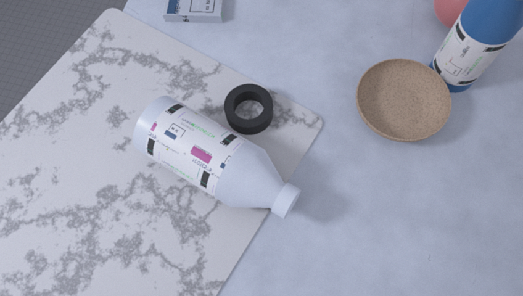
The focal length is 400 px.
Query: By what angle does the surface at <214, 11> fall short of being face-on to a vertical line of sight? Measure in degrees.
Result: 0
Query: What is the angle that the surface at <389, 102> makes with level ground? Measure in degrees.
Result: 0
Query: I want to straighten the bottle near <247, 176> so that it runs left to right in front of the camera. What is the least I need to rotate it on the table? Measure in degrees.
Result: 32
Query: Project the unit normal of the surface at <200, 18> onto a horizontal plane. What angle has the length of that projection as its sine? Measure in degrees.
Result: 89
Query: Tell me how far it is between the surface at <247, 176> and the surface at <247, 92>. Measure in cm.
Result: 11.2
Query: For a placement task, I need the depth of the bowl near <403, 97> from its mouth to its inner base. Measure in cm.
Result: 2.0
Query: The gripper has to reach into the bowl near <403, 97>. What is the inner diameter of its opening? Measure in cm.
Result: 9.1
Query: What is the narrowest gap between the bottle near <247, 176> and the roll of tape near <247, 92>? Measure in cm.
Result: 1.4
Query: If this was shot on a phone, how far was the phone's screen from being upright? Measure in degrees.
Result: 68
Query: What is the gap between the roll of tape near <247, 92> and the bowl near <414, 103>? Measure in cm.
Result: 8.3
